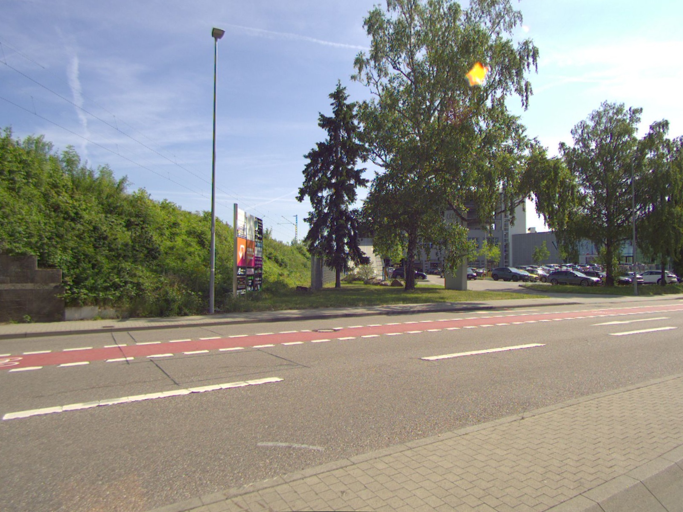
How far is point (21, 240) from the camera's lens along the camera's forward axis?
12903 mm

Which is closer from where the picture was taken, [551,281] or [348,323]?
[348,323]

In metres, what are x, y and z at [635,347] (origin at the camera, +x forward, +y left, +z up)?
(8.21, -5.64, -1.69)

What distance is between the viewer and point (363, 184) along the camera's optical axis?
30102 millimetres

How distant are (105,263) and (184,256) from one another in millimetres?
7836

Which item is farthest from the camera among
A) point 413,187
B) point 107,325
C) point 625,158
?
point 625,158

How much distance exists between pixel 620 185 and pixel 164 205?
115 ft

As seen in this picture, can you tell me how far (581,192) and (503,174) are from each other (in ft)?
70.6

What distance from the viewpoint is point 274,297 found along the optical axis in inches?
765

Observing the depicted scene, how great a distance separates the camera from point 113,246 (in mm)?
16171

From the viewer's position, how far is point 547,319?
13.5 metres

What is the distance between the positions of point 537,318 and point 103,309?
14.2 m

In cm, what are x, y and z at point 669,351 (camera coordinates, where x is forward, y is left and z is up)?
(768, -588, -165)

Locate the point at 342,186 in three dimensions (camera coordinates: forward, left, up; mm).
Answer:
(28553, -35, 4548)

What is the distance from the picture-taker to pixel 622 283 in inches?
1443

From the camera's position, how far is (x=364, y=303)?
1895 cm

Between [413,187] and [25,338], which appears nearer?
[25,338]

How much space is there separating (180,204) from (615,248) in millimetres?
38425

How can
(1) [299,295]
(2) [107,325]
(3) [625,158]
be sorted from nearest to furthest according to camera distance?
(2) [107,325]
(1) [299,295]
(3) [625,158]

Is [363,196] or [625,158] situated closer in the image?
[363,196]

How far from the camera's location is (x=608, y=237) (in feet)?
122

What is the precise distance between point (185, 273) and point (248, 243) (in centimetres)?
311

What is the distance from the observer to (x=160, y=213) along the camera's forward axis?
25310 mm
